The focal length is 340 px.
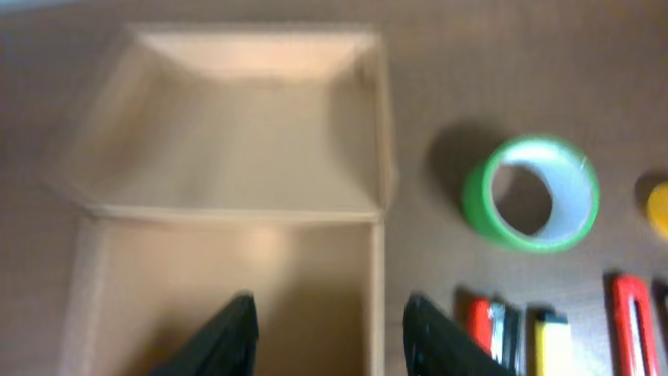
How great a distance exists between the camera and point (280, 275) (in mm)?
318

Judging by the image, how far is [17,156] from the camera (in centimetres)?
34.9

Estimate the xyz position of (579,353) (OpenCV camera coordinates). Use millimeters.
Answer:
(214, 144, 294)

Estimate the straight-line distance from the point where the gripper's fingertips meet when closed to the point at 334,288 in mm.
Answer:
226

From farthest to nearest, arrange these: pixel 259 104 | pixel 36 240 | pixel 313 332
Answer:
pixel 36 240 > pixel 313 332 > pixel 259 104

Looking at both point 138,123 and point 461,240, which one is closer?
point 138,123

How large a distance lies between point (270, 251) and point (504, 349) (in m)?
0.22

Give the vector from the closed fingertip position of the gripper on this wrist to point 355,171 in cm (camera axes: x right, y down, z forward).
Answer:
(1.5, -4.6, 14.8)

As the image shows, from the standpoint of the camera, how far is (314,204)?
0.23m

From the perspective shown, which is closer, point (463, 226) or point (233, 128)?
point (233, 128)

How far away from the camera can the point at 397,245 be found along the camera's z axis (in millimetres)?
318

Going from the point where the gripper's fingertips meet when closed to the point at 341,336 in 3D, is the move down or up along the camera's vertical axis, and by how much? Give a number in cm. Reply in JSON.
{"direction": "down", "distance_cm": 9.9}

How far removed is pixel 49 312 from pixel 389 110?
382 mm

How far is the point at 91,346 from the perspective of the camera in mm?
310

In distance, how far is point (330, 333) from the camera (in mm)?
306

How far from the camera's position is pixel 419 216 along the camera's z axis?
1.056 ft

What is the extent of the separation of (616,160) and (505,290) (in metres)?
0.17

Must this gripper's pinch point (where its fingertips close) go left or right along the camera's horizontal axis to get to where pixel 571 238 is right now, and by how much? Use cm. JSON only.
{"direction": "right", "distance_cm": 18.5}

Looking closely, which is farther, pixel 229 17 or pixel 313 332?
pixel 229 17

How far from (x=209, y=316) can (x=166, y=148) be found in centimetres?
16.1

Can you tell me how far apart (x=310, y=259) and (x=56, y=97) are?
0.32 m

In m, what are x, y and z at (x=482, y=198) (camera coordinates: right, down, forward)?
(0.118, 0.008, 0.272)

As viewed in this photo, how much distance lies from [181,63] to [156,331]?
0.790ft

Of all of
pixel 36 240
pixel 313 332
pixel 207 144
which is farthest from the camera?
pixel 36 240

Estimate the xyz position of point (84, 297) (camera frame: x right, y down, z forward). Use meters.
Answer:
(-0.240, 0.103, 0.321)

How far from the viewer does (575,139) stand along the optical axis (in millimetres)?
328

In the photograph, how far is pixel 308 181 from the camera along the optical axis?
0.24m
